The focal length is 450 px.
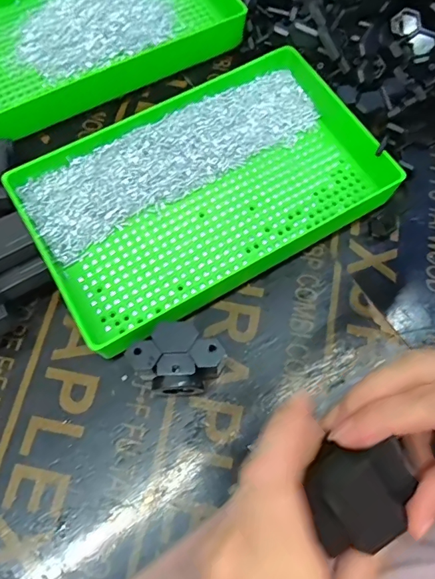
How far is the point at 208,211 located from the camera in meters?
0.34

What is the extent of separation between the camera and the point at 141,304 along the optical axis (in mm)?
310

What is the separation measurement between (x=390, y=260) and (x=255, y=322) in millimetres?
114

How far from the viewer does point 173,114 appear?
343mm

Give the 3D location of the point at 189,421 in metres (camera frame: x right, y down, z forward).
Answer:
(-0.018, 0.086, 0.292)

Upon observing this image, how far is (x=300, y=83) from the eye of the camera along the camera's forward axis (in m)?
0.36

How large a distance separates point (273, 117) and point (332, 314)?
0.535ft

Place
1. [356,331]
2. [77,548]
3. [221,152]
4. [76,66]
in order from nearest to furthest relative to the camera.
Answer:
[77,548], [356,331], [221,152], [76,66]

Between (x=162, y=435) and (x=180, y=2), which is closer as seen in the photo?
(x=162, y=435)

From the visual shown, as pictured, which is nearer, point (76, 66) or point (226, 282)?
point (226, 282)

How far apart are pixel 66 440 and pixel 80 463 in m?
0.02

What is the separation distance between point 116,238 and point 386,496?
9.28 inches

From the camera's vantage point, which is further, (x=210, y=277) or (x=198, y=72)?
(x=198, y=72)

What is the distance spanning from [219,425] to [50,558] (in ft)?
0.41

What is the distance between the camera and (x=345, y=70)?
1.153 feet

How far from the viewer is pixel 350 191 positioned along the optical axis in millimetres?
342

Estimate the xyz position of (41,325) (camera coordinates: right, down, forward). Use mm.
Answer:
(-123, 25, 316)

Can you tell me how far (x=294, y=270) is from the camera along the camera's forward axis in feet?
1.08

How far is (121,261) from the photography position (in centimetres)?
32.0

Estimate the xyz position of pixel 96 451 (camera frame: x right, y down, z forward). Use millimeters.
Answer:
(-78, 104, 286)

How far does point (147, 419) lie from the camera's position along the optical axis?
29.2 centimetres

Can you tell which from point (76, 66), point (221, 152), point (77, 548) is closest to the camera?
point (77, 548)

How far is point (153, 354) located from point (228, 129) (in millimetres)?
189
